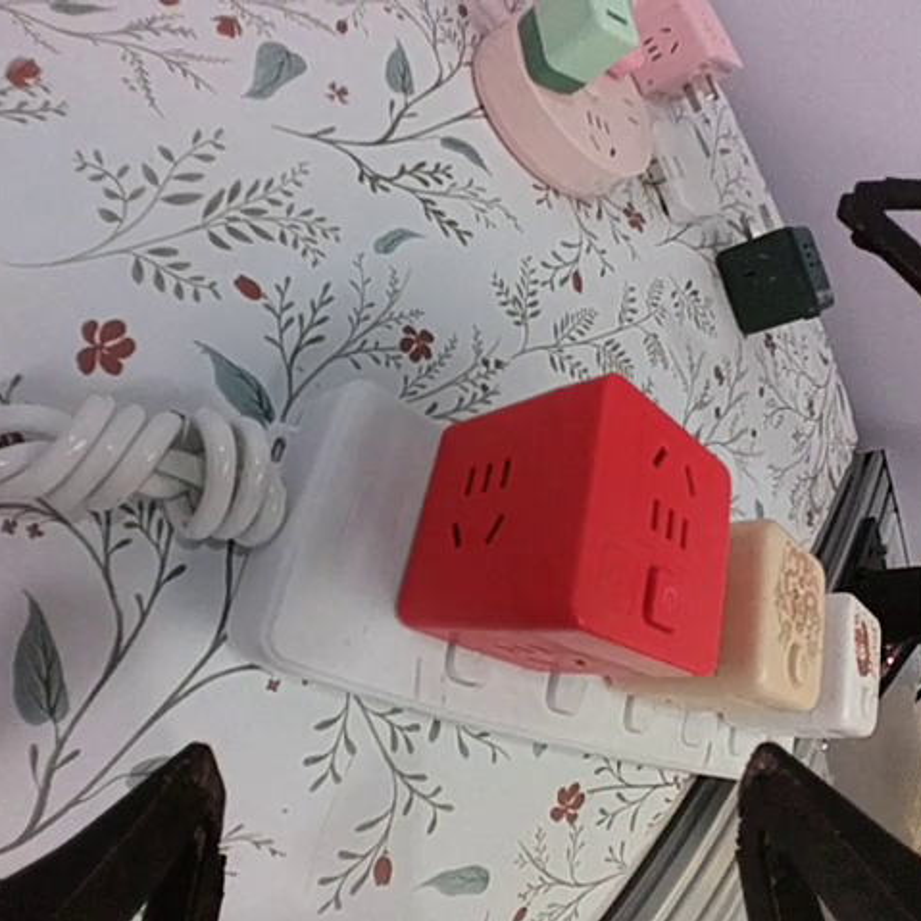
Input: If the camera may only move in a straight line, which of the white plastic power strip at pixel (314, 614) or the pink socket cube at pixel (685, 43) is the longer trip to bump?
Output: the pink socket cube
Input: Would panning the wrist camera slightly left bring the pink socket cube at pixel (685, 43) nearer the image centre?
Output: no
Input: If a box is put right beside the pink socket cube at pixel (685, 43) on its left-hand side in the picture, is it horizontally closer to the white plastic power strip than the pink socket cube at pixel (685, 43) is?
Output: yes
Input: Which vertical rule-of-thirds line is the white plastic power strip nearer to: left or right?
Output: left
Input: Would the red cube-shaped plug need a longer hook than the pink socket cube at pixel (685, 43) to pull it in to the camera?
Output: no
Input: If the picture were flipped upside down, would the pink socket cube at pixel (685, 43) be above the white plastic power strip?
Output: no
